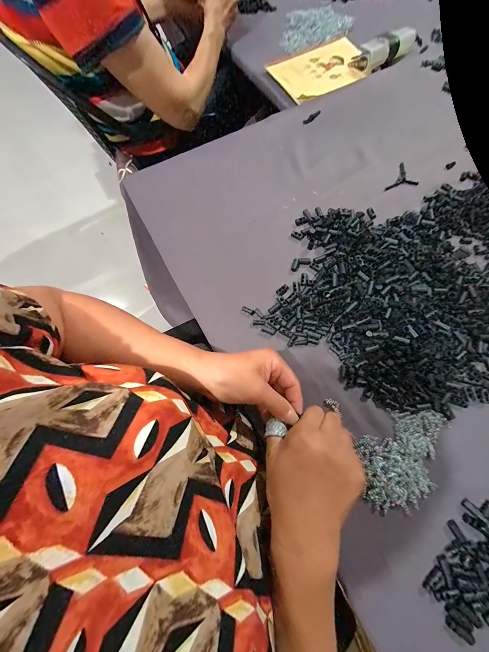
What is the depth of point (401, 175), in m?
0.425
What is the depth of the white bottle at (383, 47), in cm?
53.6
